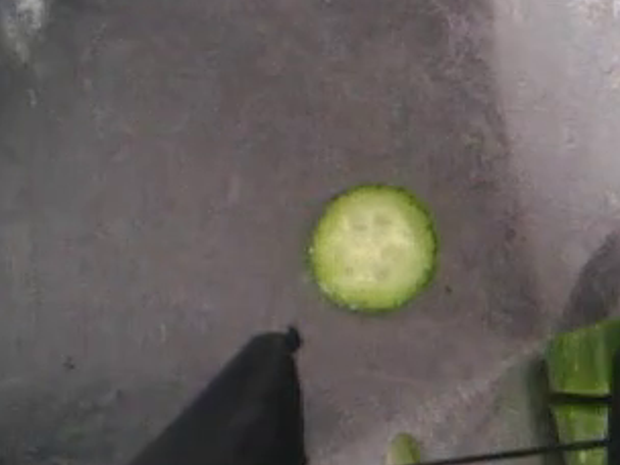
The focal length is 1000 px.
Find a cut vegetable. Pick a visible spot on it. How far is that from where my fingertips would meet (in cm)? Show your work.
Where the fingertips would meet: at (459, 407), depth ~ 12.0 cm
Cut vegetable: at (374, 237), depth ~ 18.0 cm
Forward = object depth - fingertip depth = 18.0 - 12.0 = 6.0 cm
Right of the fingertips ~ -1.4 cm
Down from the fingertips ~ -1.4 cm
Distance = sqrt(forward**2 + right**2 + down**2) = sqrt(6.0**2 + (-1.4)**2 + (-1.4)**2) = 6.3 cm
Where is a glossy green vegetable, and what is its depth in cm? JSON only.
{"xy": [578, 357], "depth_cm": 19.7}
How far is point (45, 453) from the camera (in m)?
0.166
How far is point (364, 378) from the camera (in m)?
0.187
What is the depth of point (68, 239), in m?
0.177
